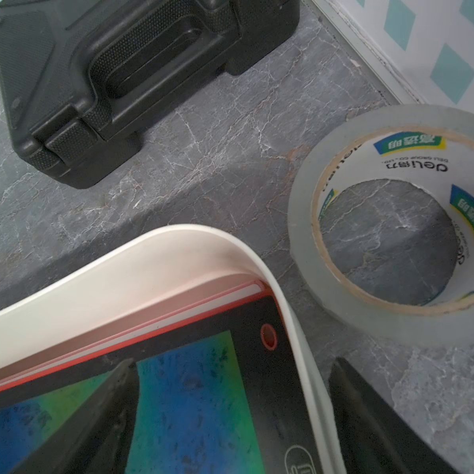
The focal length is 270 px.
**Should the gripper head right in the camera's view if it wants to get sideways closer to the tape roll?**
yes

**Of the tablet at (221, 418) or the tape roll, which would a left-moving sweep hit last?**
the tablet

